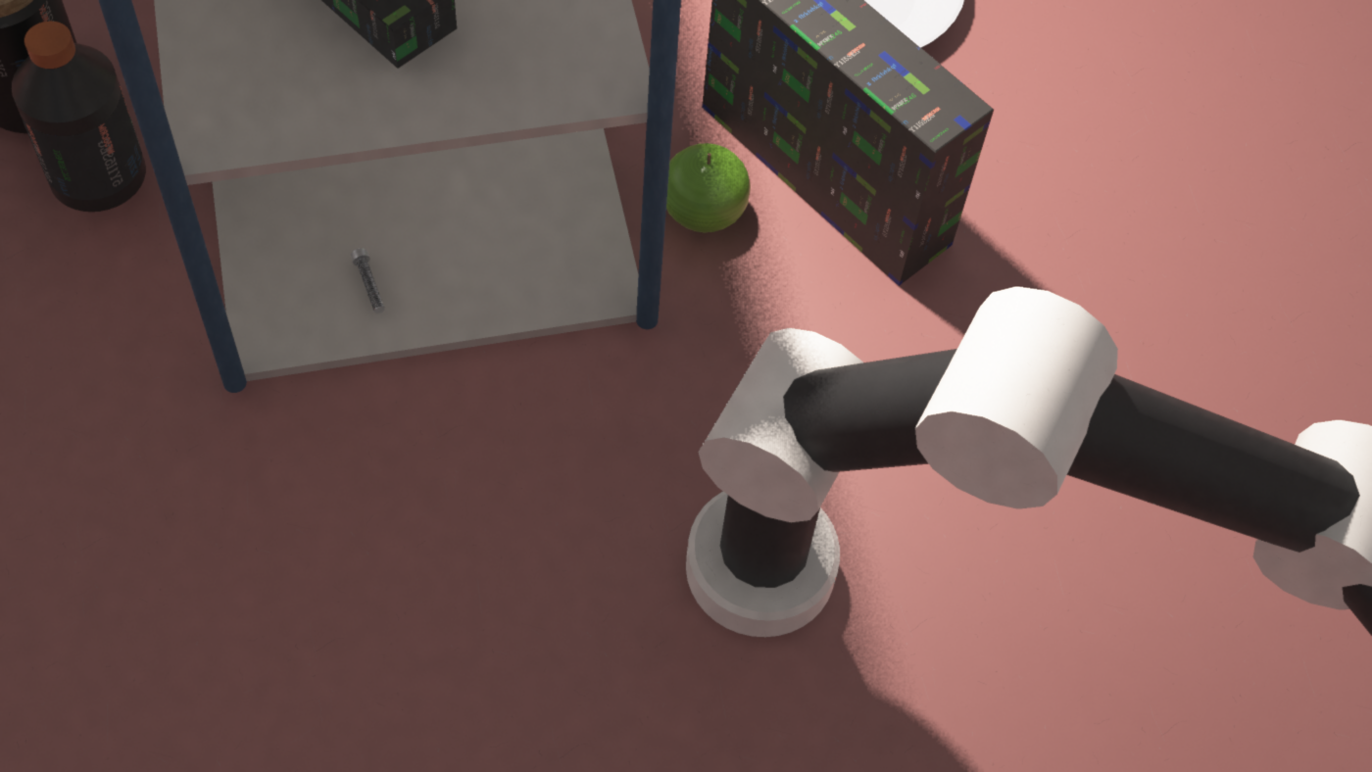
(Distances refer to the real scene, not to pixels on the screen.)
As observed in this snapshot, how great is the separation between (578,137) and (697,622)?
39.6cm

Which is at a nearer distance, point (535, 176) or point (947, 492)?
point (947, 492)

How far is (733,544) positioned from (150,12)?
657 mm

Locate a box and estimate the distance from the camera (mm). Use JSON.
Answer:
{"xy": [849, 120], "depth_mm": 1270}

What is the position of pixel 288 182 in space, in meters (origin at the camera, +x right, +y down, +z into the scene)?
(-0.290, -0.149, 1.355)

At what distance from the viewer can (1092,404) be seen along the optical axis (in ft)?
2.982

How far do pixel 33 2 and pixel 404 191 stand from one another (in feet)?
0.931

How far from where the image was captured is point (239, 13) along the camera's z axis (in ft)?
3.740

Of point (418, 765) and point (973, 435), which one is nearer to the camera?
point (973, 435)

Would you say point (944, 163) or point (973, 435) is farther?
point (944, 163)

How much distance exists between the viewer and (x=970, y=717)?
1184 millimetres

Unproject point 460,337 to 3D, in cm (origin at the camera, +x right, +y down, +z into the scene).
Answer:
(-15.8, -3.4, 129.6)

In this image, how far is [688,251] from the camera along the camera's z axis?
1355 mm

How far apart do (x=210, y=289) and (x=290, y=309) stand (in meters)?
0.136

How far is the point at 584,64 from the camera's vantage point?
1.134 m

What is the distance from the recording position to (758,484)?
1043mm

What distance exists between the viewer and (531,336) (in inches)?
51.54

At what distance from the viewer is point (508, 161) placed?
1.376 metres
